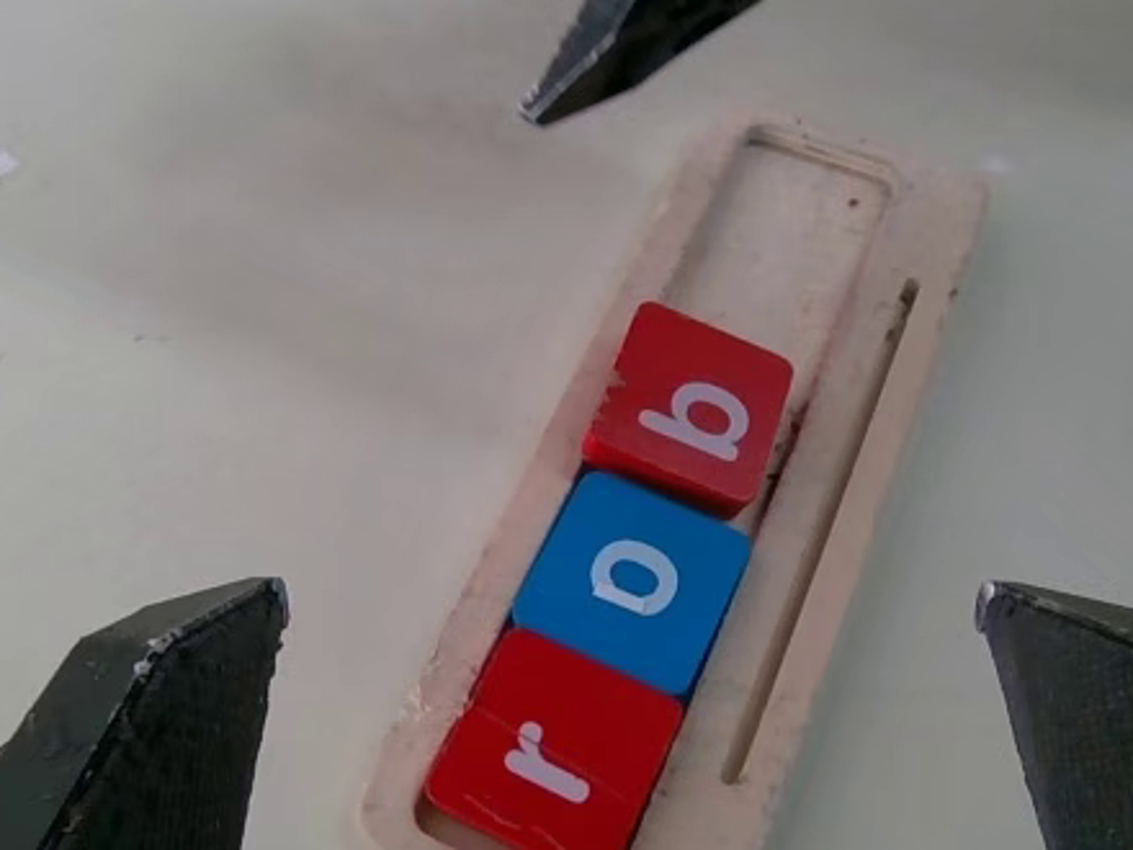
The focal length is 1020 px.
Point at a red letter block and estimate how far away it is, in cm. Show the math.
Position in the image: (688, 413)
Edge pixels: (614, 380), (772, 442)
Apparent size = sqrt((772 - 614)**2 + (442 - 380)**2) = 170 px
Real size ~ 2.9 cm
Distance = focal length * real size / apparent size = 1020 * 2.9 / 170 = 17.4 cm
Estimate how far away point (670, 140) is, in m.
0.217
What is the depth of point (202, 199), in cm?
21.2
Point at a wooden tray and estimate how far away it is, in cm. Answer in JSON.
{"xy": [809, 245], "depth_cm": 20.3}
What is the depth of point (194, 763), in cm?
8.0
